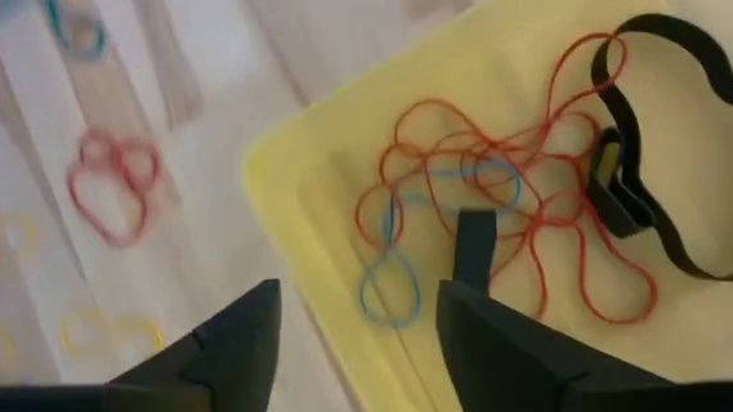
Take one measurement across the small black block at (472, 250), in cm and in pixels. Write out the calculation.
Physical span ≈ 1.9 cm
Opposite edges: (455, 249), (492, 253)
Span in the image = sqrt((492 - 455)^2 + (253 - 249)^2) = 37 px
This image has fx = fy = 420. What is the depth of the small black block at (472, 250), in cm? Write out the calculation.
Depth = focal length * physical span / span in the image = 420 * 1.9 / 37 = 21.6 cm
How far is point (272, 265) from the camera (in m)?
0.266
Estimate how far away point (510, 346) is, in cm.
7.2
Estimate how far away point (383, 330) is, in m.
0.250
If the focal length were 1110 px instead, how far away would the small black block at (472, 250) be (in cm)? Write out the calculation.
Depth = focal length * physical span / span in the image = 1110 * 1.9 / 37 = 57.0 cm
